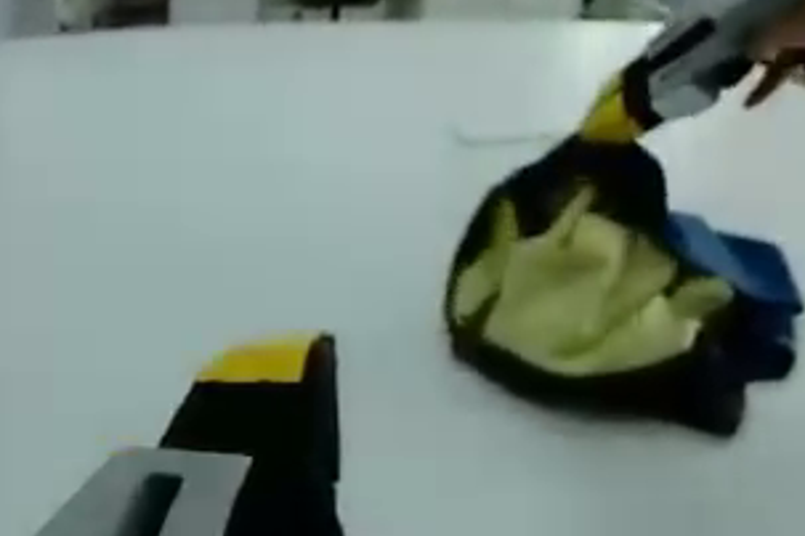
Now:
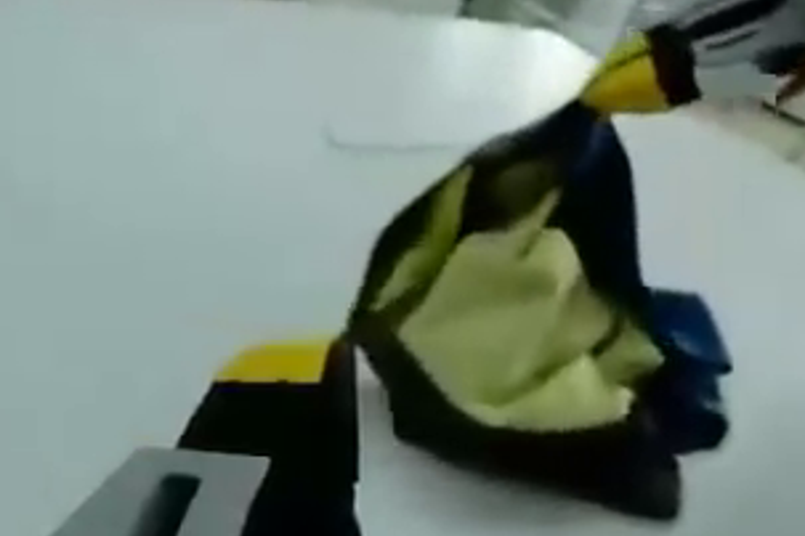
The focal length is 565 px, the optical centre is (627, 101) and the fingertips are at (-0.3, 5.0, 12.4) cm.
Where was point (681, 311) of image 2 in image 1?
[757, 258]
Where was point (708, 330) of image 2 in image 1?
[781, 275]
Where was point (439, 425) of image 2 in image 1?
[524, 379]
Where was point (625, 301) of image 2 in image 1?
[682, 261]
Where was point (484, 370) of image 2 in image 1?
[555, 333]
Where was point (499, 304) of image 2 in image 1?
[558, 283]
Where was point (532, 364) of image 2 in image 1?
[600, 319]
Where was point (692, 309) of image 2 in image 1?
[768, 256]
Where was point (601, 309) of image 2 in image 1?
[665, 260]
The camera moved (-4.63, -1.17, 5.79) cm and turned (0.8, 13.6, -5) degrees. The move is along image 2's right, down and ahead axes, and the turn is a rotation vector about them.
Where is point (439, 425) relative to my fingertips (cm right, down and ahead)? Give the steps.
Match in image 1: (524, 379)
Lens distortion: too large to triangulate
Depth by eye: about 22.0 cm
Right of the camera: about -8.7 cm
Down from the camera: about 15.1 cm
Offset = (right, down, depth) - fingertips = (-8.7, 15.1, 22.0) - (-0.3, 5.0, 12.4) = (-8.4, 10.1, 9.6) cm
Between the fingers? no
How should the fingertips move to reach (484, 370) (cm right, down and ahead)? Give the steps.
Match in image 1: (555, 333)
Lens distortion: too large to triangulate
Depth by eye: about 23.8 cm
Right of the camera: about -6.7 cm
Down from the camera: about 12.7 cm
Offset = (right, down, depth) - fingertips = (-6.7, 12.7, 23.8) - (-0.3, 5.0, 12.4) = (-6.4, 7.7, 11.4) cm
Between the fingers? no
